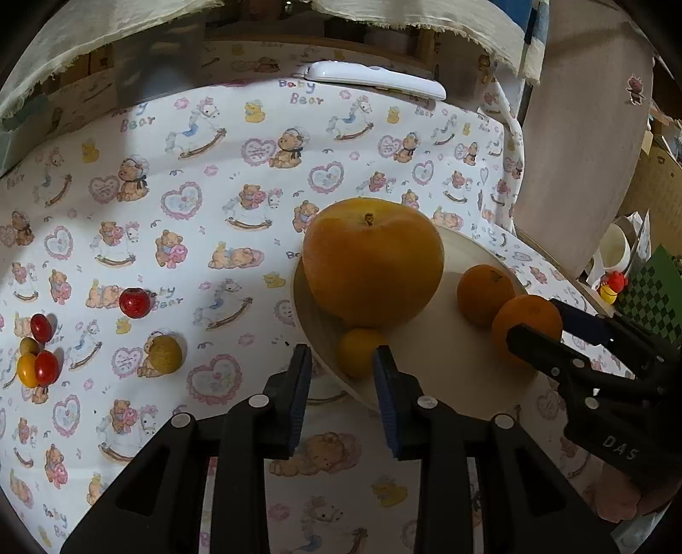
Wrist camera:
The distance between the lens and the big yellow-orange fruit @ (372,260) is 122 mm.
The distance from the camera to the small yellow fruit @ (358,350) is 135 mm.
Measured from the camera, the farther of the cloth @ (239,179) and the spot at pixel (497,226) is the spot at pixel (497,226).
